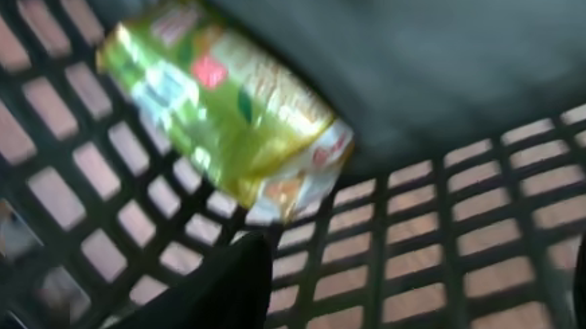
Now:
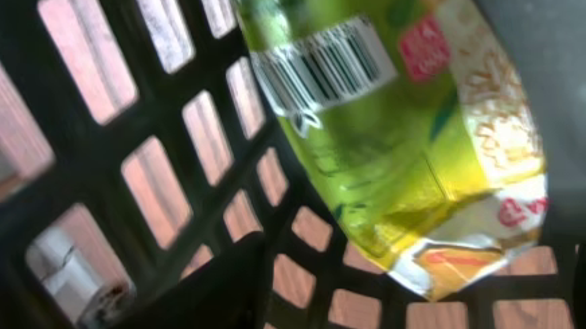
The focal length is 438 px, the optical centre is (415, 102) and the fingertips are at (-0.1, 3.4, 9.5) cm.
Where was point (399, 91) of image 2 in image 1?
[204, 94]
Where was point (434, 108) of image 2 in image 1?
[234, 100]
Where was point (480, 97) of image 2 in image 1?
[264, 88]
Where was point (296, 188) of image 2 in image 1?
[209, 181]
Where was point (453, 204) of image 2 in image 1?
[283, 158]
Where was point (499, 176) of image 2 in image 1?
[305, 135]
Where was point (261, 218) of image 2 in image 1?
[181, 195]
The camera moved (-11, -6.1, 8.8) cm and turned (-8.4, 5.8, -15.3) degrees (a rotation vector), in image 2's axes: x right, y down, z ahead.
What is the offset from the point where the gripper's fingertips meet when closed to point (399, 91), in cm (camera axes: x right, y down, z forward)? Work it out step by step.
Same point in image 1: (204, 94)
Lens distortion: small
Without the rotation = (204, 94) rotated by (8.4, -5.8, 15.3) degrees = (160, -39)
Disparity in x = 160 - 399 = -239 px
Pixels from centre = 160 - 415 = -255 px
Depth = (focal length * move right - pixels from centre * move ahead) / disparity = (438 * (-11) - (-255) * 8.8) / (-239) = (-4818 - (-2244)) / (-239) = -2574 / (-239) = 10.8 cm
Right of the camera = (x - centre x) * depth / focal length = (399 - 415) * 10.8 / 438 = -0.4 cm
Down from the camera = (y - centre y) * depth / focal length = (91 - 102) * 10.8 / 438 = -0.3 cm
From the fingertips = (right, down, depth) - fingertips = (-0.4, -0.3, 10.8) - (-0.1, 3.4, 9.5) = (-0.3, -3.7, 1.3) cm
If I closed now, would that point be between the fingertips? no
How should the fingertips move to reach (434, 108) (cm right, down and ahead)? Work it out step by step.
Same point in image 1: (234, 100)
Lens distortion: small
Without the rotation = (234, 100) rotated by (8.4, -5.8, 15.3) degrees = (192, -23)
Disparity in x = 192 - 434 = -242 px
Pixels from centre = 192 - 415 = -223 px
Depth = (focal length * move right - pixels from centre * move ahead) / disparity = (438 * (-11) - (-223) * 8.8) / (-242) = (-4818 - (-1962.4)) / (-242) = -2855.6 / (-242) = 11.8 cm
Right of the camera = (x - centre x) * depth / focal length = (434 - 415) * 11.8 / 438 = 0.5 cm
Down from the camera = (y - centre y) * depth / focal length = (108 - 102) * 11.8 / 438 = 0.2 cm
From the fingertips = (right, down, depth) - fingertips = (0.5, 0.2, 11.8) - (-0.1, 3.4, 9.5) = (0.6, -3.2, 2.3) cm
If I closed now, would that point be between the fingertips? no
